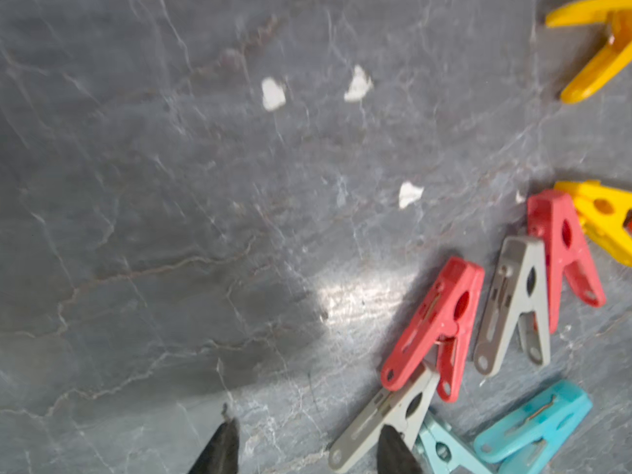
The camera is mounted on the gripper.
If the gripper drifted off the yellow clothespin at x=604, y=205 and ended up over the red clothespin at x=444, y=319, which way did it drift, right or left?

left

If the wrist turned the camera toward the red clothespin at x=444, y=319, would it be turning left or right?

right

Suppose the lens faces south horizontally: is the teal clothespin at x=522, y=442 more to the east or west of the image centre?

west

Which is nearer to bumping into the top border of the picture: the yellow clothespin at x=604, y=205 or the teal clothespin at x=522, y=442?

the yellow clothespin

